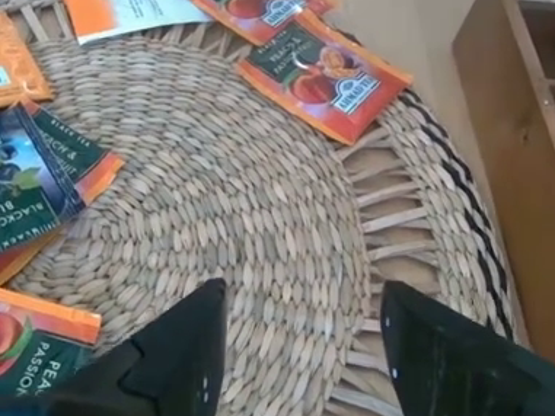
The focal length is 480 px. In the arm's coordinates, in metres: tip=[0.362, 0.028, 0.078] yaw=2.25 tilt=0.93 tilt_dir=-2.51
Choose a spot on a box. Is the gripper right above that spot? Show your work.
Box: at (554, 105)
Going straight down, the gripper lands at: (276, 399)
Gap right in the picture ≈ 0.121 m
Gap up in the picture ≈ 0.117 m
Picture right, in the arm's axes = (cos(yaw), sin(yaw)) = (cos(2.25), sin(2.25)) = (-0.628, 0.778)
Picture up, in the arm's axes = (-sin(yaw), cos(yaw)) = (-0.778, -0.628)
Move = gap right × picture right + gap up × picture up = 0.121 × (-0.628, 0.778) + 0.117 × (-0.778, -0.628) = (-0.167, 0.021) m
Target = tip + move = (0.362, 0.028) + (-0.167, 0.021) = (0.195, 0.049) m
Distance to move = √((-0.167)² + 0.021²) = 0.168 m
Lined up (within 0.02 m)? 0.168 ≥ 0.02, so no
